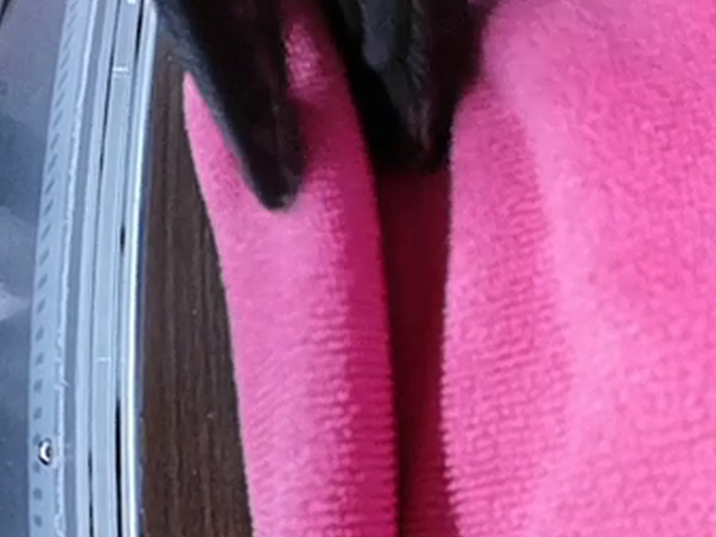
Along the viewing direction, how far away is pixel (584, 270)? about 2.5 in
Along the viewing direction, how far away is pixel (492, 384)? about 2.7 in
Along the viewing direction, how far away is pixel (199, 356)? about 6.3 in
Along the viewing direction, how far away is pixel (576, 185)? about 2.6 in
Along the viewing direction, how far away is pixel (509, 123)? about 2.9 in
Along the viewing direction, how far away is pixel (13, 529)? about 12.1 in
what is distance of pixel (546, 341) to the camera about 2.6 in
